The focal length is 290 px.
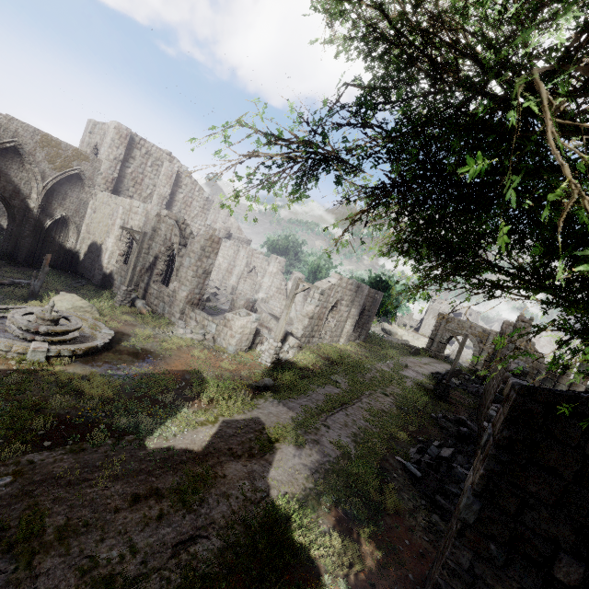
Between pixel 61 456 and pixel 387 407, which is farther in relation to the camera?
pixel 387 407

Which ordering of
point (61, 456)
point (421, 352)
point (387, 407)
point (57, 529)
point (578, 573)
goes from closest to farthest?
point (578, 573) → point (57, 529) → point (61, 456) → point (387, 407) → point (421, 352)

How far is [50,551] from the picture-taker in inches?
172

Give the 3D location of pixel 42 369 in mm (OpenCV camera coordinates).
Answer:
(-7338, 2187, 8586)

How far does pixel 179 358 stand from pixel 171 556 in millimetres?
8289

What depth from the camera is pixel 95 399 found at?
26.1ft

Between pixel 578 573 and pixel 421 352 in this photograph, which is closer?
pixel 578 573

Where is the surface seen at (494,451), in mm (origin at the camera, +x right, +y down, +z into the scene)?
(3133, 2456, 4609)

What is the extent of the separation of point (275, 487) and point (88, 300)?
47.0 feet

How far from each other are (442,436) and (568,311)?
14140 mm

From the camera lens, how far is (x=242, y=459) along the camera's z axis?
7609 millimetres

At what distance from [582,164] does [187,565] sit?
22.0 ft

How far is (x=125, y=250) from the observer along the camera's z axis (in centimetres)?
2286

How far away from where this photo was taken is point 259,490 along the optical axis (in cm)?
679

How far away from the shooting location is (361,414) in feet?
42.2

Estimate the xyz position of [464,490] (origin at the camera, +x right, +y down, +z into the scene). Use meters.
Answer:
(3.14, 3.64, 5.45)

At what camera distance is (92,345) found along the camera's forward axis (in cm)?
1019

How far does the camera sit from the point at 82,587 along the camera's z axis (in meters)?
4.08

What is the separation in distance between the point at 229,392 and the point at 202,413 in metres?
2.10

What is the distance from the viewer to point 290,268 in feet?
141

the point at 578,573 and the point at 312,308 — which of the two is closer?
the point at 578,573

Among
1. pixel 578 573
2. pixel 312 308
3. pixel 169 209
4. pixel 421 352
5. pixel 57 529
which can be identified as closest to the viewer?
pixel 578 573

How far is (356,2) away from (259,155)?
1567 mm
